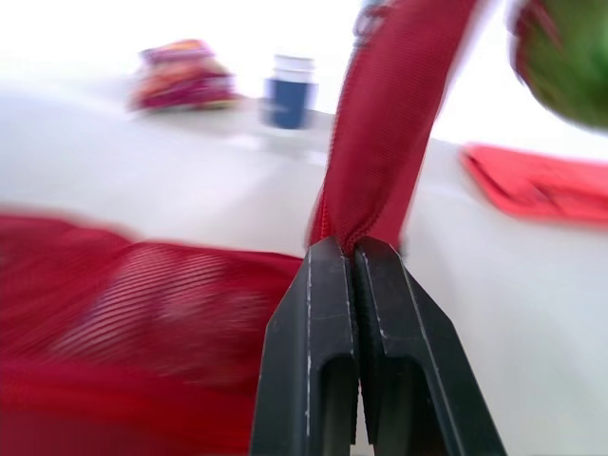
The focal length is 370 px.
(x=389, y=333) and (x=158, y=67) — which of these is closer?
(x=389, y=333)

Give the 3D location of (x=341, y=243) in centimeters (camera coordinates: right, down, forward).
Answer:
(0.8, 0.3, 8.1)

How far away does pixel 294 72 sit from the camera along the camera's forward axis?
1.430 ft

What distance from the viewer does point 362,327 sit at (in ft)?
0.21

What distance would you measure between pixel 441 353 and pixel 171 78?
0.51m

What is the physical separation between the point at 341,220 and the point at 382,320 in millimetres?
28

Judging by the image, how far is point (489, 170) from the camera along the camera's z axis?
454mm

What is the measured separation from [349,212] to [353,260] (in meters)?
0.01

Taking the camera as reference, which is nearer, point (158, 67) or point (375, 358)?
point (375, 358)

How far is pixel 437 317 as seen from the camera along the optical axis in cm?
6.4

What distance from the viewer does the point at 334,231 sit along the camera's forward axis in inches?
3.31

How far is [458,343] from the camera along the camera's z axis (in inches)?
2.38

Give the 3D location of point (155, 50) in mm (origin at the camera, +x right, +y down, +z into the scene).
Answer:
(-198, -238, 493)

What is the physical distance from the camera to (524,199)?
415 mm

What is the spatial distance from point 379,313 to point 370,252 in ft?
0.05

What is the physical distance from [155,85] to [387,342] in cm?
50.7

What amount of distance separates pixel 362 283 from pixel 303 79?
1.376 feet

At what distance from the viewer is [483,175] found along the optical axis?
46.1 centimetres

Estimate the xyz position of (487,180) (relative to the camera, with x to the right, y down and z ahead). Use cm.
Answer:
(22.6, -5.8, 45.1)

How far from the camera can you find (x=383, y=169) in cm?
8.7
